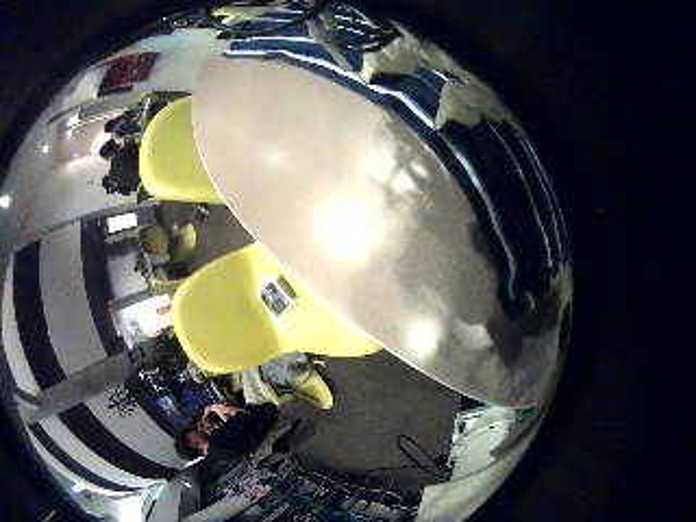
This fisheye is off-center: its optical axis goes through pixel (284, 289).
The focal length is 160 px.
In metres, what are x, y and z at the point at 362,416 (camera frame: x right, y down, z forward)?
(0.705, 1.132, 1.118)

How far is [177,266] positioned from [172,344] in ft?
5.202

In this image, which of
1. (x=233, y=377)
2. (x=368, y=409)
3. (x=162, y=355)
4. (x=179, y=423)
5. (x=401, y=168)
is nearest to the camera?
(x=401, y=168)

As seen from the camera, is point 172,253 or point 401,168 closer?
point 401,168

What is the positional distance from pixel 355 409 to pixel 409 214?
164.5cm

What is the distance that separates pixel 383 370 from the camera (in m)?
0.895

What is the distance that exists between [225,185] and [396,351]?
0.785 ft

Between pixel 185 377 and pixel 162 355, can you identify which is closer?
pixel 185 377

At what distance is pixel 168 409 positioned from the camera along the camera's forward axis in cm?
423.9

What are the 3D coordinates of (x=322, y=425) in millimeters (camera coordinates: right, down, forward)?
(479, 1625, 1552)

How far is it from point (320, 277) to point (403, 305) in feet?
0.204

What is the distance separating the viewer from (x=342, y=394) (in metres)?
1.201

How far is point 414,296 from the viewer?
0.081m

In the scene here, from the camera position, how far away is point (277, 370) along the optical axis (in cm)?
105.5

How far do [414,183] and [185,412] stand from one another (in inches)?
292.60

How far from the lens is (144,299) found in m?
5.926

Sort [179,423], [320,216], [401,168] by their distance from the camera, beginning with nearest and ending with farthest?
1. [401,168]
2. [320,216]
3. [179,423]

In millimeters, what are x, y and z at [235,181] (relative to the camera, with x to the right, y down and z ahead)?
(-51, -118, 154)

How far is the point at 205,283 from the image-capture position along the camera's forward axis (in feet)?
1.932

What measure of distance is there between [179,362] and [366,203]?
3843 millimetres

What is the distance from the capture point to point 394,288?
0.088 metres

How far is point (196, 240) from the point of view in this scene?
231.3cm
